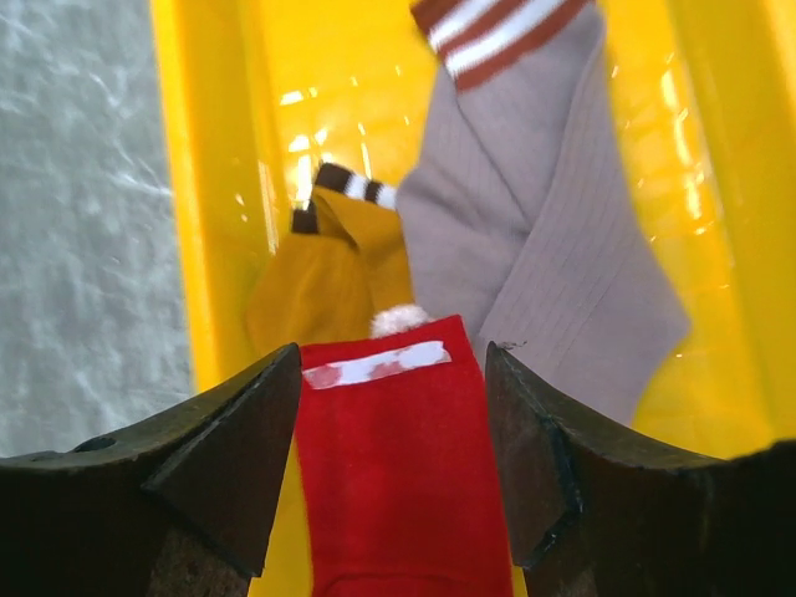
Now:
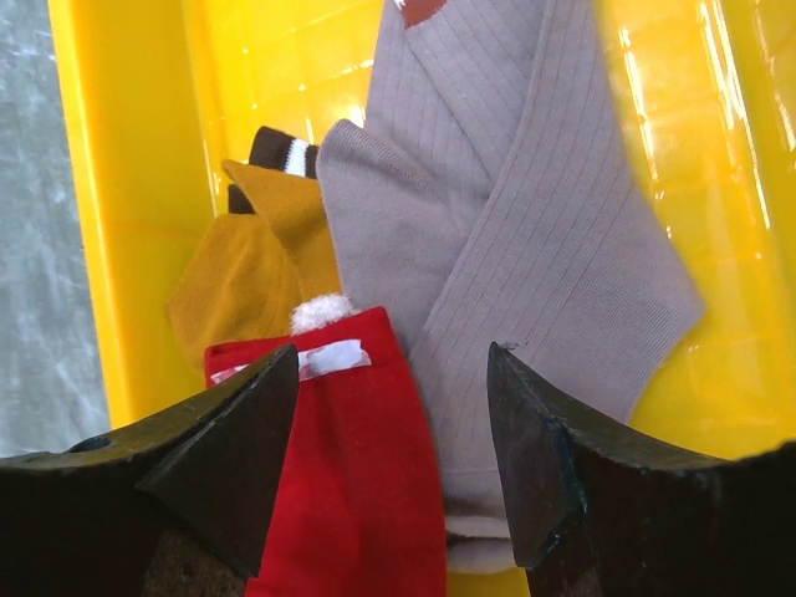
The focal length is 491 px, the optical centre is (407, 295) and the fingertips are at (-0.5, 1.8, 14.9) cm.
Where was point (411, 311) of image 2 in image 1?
[468, 321]
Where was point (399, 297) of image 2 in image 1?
[460, 310]
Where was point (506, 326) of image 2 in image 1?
[542, 335]
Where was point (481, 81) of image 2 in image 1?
[520, 142]
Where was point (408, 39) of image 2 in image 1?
[459, 103]
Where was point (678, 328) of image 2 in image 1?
[670, 340]
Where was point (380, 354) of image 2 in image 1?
[458, 353]
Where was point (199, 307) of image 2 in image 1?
[275, 313]
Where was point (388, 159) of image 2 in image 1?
[452, 198]
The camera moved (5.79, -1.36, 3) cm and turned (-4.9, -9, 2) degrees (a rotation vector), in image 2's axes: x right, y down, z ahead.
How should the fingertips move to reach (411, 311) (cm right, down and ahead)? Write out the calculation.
Same point in image 1: (468, 321)
Lens distortion: small
Without the rotation = (468, 321) rotated by (4.9, 9, -2) degrees = (549, 275)
Parallax in x = 549 - 411 = 138 px
Pixels from centre = 549 - 407 = 142 px
Depth = (focal length * move right - pixels from centre * move ahead) / parallax = (491 * 5.79 - 142 * 3) / 138 = (2842.89 - 426) / 138 = 2416.89 / 138 = 17.5 cm
Right of the camera = (x - centre x) * depth / focal length = (411 - 407) * 17.5 / 491 = 0.1 cm
Down from the camera = (y - centre y) * depth / focal length = (311 - 295) * 17.5 / 491 = 0.6 cm
From the fingertips = (right, down, depth) - fingertips = (0.1, 0.6, 17.5) - (-0.5, 1.8, 14.9) = (0.6, -1.2, 2.6) cm
Between the fingers? no
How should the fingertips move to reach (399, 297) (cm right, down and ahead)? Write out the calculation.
Same point in image 1: (460, 310)
Lens distortion: small
Without the rotation = (460, 310) rotated by (4.9, 9, -2) degrees = (540, 264)
Parallax in x = 540 - 399 = 141 px
Pixels from centre = 540 - 407 = 133 px
Depth = (focal length * move right - pixels from centre * move ahead) / parallax = (491 * 5.79 - 133 * 3) / 141 = (2842.89 - 399) / 141 = 2443.89 / 141 = 17.3 cm
Right of the camera = (x - centre x) * depth / focal length = (399 - 407) * 17.3 / 491 = -0.3 cm
Down from the camera = (y - centre y) * depth / focal length = (297 - 295) * 17.3 / 491 = 0.1 cm
From the fingertips = (right, down, depth) - fingertips = (-0.3, 0.1, 17.3) - (-0.5, 1.8, 14.9) = (0.2, -1.7, 2.4) cm
Between the fingers? no
